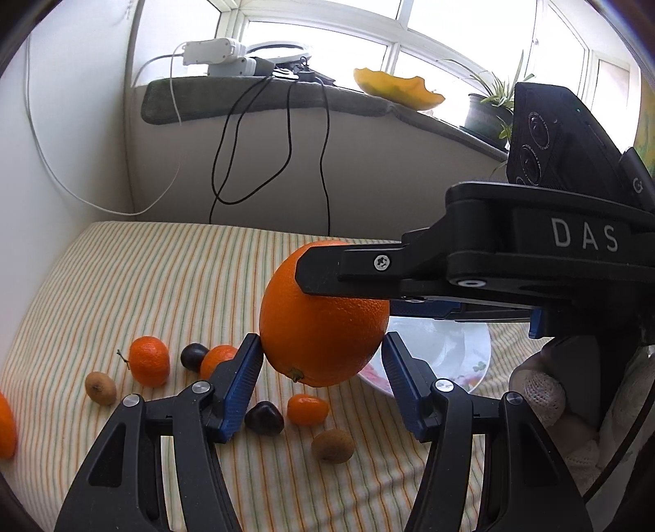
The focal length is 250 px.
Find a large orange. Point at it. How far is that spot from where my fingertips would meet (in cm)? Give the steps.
Where the fingertips would meet: at (322, 337), depth ~ 13.1 cm
Large orange: at (319, 340), depth ~ 9.4 cm
Ahead = object depth - fingertip depth = 9.4 - 13.1 = -3.7 cm
Right of the fingertips ~ -0.1 cm
Down from the fingertips ~ -0.9 cm
Straight-line distance = sqrt(ahead**2 + right**2 + down**2) = sqrt((-3.7)**2 + (-0.1)**2 + (-0.9)**2) = 3.8 cm
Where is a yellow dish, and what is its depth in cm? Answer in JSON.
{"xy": [410, 93], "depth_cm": 32.9}
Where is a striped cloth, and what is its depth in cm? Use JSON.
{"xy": [178, 283], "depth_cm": 22.1}
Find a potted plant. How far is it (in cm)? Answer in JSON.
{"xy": [490, 115], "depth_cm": 39.1}
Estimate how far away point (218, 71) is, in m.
0.304
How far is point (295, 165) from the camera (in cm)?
39.3
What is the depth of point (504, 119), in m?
0.344
